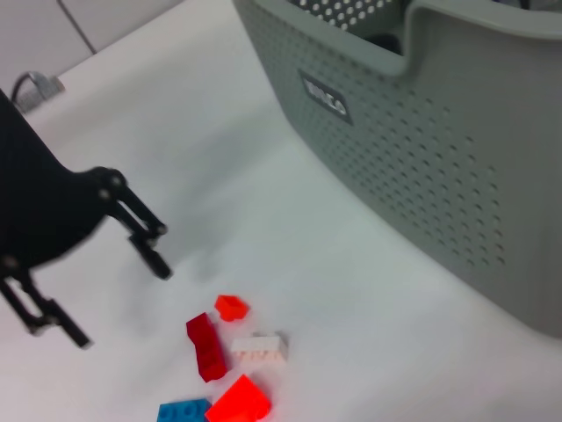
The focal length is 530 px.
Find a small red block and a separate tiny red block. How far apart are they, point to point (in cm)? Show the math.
Small red block: pixel (212, 364), depth ≈ 32.4 cm
Separate tiny red block: pixel (231, 308), depth ≈ 34.5 cm
Difference across the image ≈ 3.2 cm
Depth difference = 34.5 - 32.4 = 2.1 cm
Distance = √(difference across the image² + depth difference²) = √(3.2² + 2.1²) = 3.8 cm
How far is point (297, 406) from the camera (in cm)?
29.8
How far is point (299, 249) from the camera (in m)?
0.38
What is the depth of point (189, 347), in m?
0.35
